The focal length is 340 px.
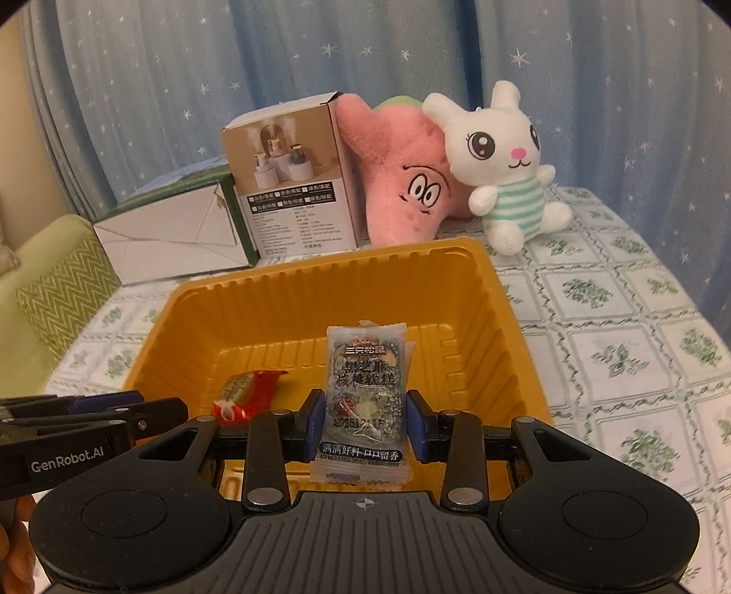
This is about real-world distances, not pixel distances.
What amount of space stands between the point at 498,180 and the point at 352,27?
1.401 feet

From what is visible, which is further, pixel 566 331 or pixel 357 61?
pixel 357 61

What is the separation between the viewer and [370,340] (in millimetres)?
152

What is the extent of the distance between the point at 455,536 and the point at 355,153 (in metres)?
0.388

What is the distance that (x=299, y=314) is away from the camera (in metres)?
0.284

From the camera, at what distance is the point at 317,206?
382mm

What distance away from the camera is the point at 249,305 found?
282 mm

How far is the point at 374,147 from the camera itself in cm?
34.7

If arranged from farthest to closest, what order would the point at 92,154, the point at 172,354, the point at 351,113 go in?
the point at 92,154 → the point at 351,113 → the point at 172,354

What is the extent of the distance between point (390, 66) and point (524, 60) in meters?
0.217

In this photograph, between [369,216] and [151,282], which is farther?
[151,282]

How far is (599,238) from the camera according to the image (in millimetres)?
346

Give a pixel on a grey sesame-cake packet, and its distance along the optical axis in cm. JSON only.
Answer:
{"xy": [363, 389], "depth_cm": 13.9}

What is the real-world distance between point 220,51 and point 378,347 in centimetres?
75.9

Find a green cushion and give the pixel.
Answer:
[55,293]

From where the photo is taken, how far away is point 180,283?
0.436 m

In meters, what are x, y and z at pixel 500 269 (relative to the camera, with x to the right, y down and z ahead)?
(0.141, -0.048, 0.332)

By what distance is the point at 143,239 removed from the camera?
40.9cm

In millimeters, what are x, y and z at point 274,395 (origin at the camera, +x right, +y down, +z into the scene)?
(-70, 62, 257)
